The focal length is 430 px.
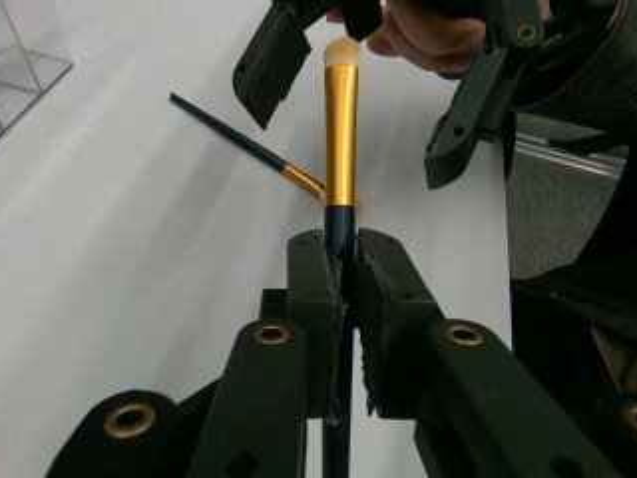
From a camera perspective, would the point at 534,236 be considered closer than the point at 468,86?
No

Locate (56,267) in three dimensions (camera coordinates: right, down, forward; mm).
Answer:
(-138, 15, 222)

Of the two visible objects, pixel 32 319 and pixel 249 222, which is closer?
pixel 32 319

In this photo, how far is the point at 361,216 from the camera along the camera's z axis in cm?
27.0

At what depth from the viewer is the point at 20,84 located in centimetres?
27.3

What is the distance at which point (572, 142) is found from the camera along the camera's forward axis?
4.596ft

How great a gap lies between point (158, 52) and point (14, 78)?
0.351ft

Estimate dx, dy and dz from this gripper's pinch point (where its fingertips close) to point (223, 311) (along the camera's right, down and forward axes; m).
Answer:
(-0.054, 0.030, 0.108)

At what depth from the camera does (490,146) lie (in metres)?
0.324

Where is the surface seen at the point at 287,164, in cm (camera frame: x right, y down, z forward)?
(-2.0, -4.8, 27.7)

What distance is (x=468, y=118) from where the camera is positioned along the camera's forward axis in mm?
128

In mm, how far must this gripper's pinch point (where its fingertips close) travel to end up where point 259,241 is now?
141

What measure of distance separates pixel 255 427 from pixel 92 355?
18.4 cm

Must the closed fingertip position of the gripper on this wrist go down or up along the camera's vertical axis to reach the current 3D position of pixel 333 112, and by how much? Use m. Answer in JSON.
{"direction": "up", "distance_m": 0.035}

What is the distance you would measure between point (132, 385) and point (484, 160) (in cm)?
26.8

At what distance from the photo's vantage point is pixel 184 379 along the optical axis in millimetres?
200

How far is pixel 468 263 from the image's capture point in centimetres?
26.0

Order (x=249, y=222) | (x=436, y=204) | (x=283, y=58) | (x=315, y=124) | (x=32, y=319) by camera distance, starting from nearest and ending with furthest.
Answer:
(x=283, y=58) → (x=32, y=319) → (x=249, y=222) → (x=436, y=204) → (x=315, y=124)

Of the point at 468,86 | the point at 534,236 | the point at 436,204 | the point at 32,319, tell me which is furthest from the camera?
the point at 534,236

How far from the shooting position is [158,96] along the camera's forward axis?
1.011 feet

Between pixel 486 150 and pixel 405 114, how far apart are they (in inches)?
2.58

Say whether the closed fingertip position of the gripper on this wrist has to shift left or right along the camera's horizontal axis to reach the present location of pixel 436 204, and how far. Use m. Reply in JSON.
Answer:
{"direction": "right", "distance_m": 0.072}

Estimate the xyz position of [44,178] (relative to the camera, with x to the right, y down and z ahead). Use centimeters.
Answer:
(-16.6, -3.7, 25.4)

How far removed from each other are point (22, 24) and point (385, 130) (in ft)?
0.810

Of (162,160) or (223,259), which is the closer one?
(223,259)

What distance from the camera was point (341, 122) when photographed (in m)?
0.094

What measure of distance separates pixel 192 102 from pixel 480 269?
0.743ft
